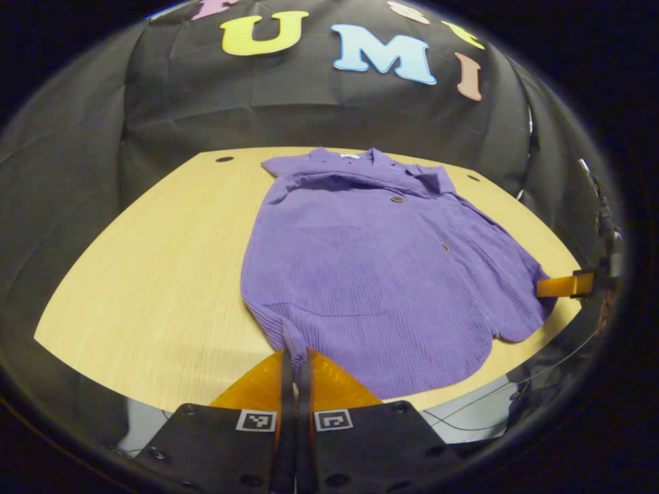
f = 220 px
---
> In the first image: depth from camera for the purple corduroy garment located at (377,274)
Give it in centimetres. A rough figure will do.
25 cm
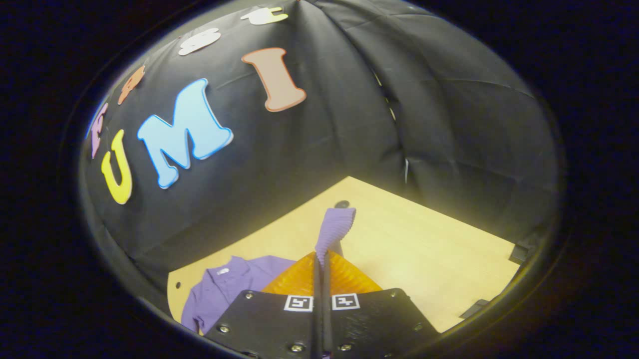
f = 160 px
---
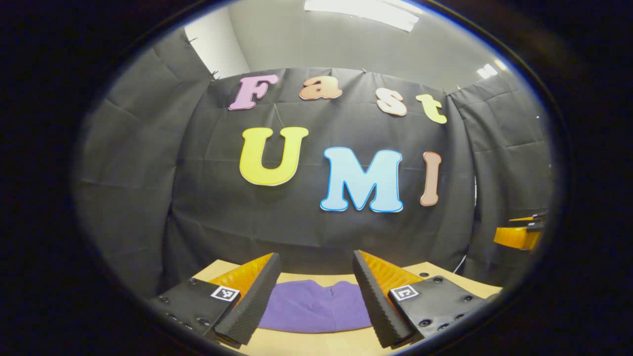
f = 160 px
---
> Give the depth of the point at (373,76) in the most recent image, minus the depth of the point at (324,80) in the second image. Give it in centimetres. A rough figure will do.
41 cm
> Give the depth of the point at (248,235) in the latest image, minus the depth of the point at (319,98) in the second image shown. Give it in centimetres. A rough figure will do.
19 cm
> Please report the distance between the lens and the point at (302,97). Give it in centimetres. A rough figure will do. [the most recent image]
87 cm
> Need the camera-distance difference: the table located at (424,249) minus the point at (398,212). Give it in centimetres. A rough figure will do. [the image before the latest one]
-13 cm
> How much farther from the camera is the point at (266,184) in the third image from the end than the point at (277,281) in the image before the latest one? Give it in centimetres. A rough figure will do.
34 cm
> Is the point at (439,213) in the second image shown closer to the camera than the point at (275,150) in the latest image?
Yes
